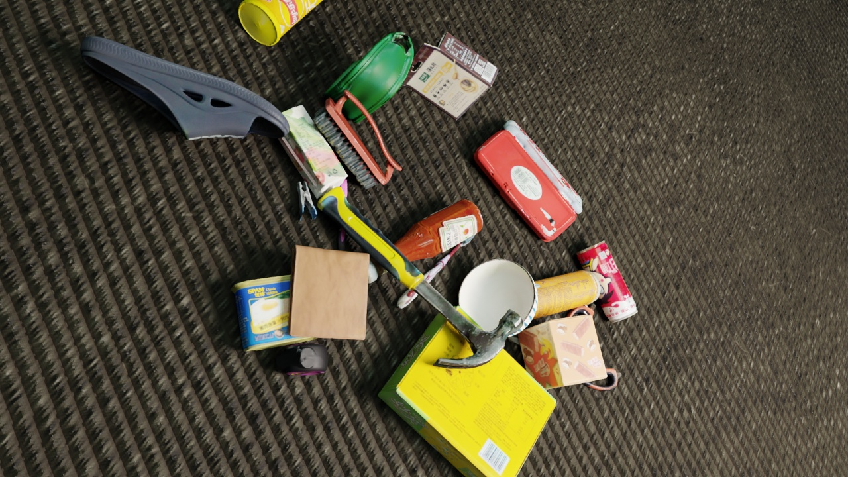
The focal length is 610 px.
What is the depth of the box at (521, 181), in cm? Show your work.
Opposite edges: (490, 137), (567, 227)
Real size ≈ 20.3 cm
Size in the image = √((567 - 490)² + (227 - 137)²) = 118 px
Depth = focal length × real size / size in the image = 610 × 20.3 / 118 = 104.9 cm
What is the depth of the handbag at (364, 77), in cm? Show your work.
Opposite edges: (342, 109), (413, 46)
Real size ≈ 14.3 cm
Size in the image = √((413 - 342)² + (109 - 46)²) = 95 px
Depth = focal length × real size / size in the image = 610 × 14.3 / 95 = 91.8 cm
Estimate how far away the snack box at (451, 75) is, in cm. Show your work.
Opposite edges: (417, 51), (481, 96)
Real size ≈ 12.5 cm
Size in the image = √((481 - 417)² + (96 - 51)²) = 78 px
Depth = focal length × real size / size in the image = 610 × 12.5 / 78 = 97.8 cm
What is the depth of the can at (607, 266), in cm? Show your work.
Opposite edges: (589, 246), (625, 319)
Real size ≈ 13.9 cm
Size in the image = √((625 - 589)² + (319 - 246)²) = 81 px
Depth = focal length × real size / size in the image = 610 × 13.9 / 81 = 104.7 cm
